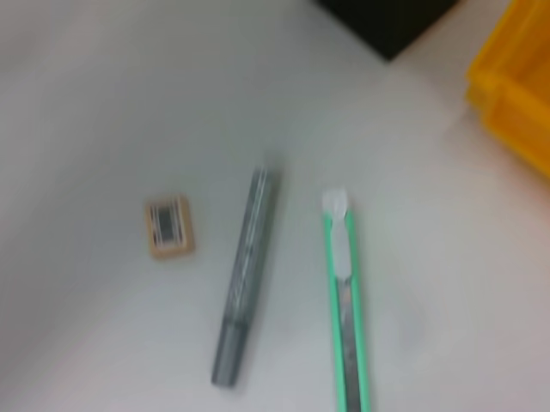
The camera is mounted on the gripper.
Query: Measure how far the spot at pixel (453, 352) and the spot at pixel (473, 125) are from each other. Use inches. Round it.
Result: 5
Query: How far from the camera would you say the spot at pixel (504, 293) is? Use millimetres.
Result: 259
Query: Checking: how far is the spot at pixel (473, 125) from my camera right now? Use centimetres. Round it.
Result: 28
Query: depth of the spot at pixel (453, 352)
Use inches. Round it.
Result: 10
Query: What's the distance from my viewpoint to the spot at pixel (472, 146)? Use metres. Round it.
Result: 0.28
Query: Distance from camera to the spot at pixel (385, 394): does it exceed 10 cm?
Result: yes
